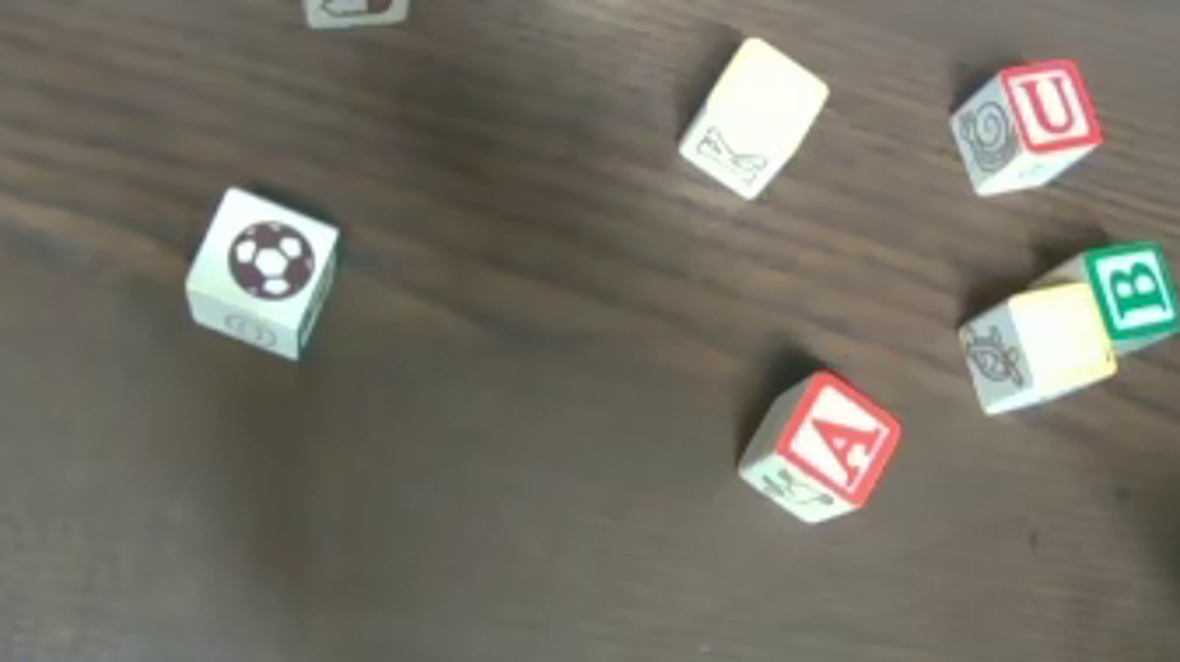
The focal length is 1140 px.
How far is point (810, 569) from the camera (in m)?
0.34
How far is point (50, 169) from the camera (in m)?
0.31
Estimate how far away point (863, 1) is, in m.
0.39
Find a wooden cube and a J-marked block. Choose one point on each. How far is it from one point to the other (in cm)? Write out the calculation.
Wooden cube: at (260, 278), depth: about 28.8 cm
J-marked block: at (828, 436), depth: about 31.6 cm
Difference in the image plane: about 15.5 cm
Depth difference = 31.6 - 28.8 = 2.8 cm
Straight-line distance = sqrt(difference in the image plane^2 + depth difference^2) = sqrt(15.5^2 + 2.8^2) = 15.8 cm
